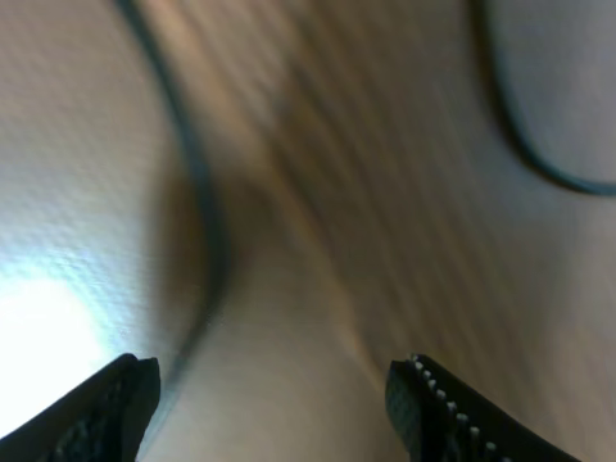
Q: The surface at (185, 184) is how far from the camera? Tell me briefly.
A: Maybe 12.3 cm.
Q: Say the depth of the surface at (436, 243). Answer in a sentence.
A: The depth is 15.2 cm.
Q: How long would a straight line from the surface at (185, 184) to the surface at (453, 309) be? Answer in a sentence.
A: It comes to 10.6 cm.
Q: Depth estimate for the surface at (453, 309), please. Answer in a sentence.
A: Its depth is about 15.8 cm.
